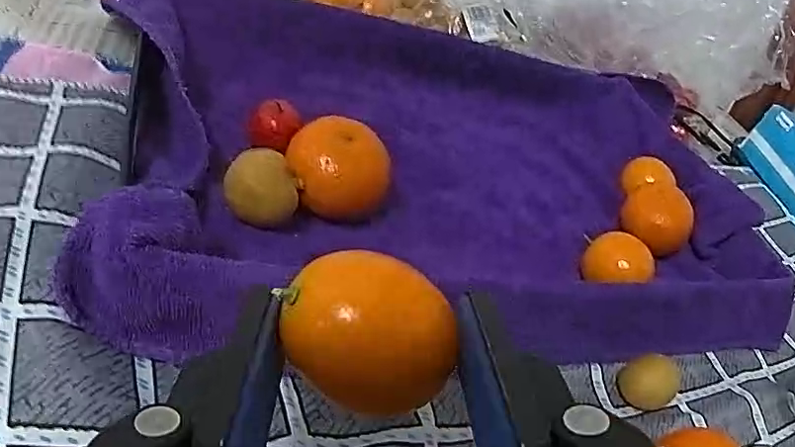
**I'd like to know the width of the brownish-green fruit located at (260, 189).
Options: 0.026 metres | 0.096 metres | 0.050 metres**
0.026 metres

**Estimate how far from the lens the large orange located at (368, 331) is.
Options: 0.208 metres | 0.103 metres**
0.103 metres

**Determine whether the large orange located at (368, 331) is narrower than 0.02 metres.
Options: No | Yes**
No

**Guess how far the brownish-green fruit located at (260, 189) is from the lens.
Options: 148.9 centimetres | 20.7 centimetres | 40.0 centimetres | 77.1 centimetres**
20.7 centimetres

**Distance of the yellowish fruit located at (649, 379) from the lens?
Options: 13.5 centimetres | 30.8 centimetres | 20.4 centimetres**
20.4 centimetres

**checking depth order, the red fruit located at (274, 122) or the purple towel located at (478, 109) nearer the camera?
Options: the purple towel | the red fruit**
the red fruit

